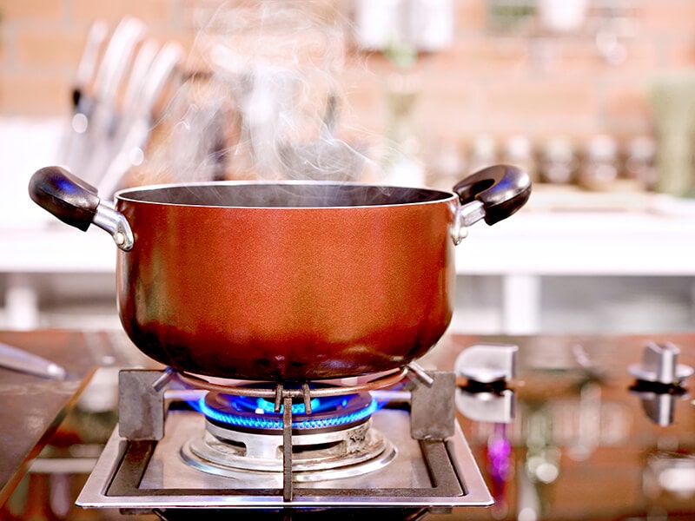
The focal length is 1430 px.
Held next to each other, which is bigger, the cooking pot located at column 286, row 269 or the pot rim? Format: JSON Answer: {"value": "cooking pot"}
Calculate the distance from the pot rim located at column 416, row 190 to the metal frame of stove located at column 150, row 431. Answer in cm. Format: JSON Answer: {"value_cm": 26.8}
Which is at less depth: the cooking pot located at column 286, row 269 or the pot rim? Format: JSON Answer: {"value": "cooking pot"}
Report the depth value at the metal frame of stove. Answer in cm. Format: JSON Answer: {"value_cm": 104.8}
